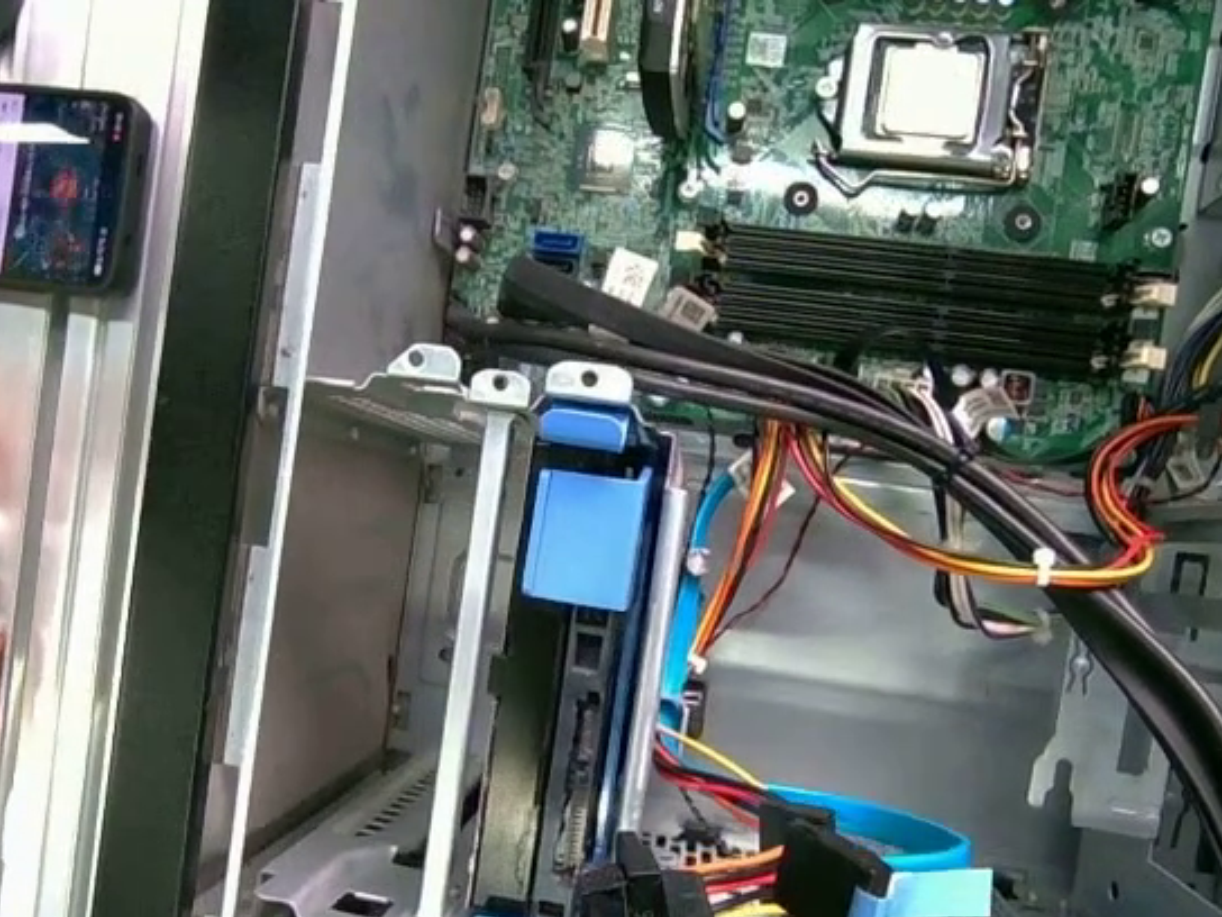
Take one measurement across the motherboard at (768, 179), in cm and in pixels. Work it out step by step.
Real size ~ 24.7 cm
Endpoints: (474, 137), (1178, 239)
Size in pixels = sqrt((1178 - 474)**2 + (239 - 137)**2) = 711 px
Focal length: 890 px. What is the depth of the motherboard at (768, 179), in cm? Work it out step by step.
Depth = focal length * real size / size in pixels = 890 * 24.7 / 711 = 30.9 cm
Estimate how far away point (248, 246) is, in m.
0.171
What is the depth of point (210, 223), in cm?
17.1
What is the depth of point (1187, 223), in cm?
30.5
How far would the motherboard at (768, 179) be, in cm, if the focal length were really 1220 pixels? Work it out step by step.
Depth = focal length * real size / size in pixels = 1220 * 24.7 / 711 = 42.4 cm
